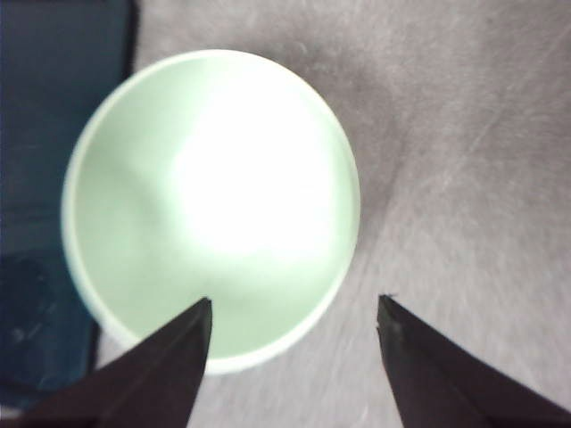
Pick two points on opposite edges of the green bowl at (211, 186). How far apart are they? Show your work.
Real size ≈ 13.9 cm
Opposite edges: (70, 161), (352, 253)
Size in the image = √((352 - 70)² + (253 - 161)²) = 297 px
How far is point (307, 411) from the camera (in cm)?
21.7
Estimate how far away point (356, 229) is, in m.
0.176
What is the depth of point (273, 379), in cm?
22.2
